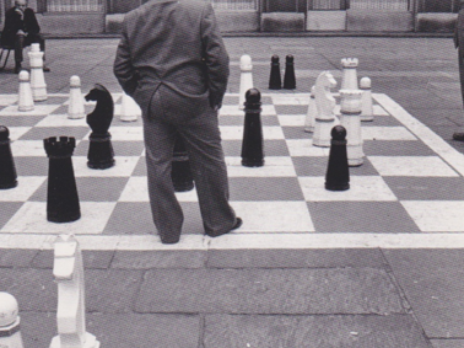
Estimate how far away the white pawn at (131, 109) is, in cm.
900.0
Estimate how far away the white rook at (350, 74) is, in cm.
863.3
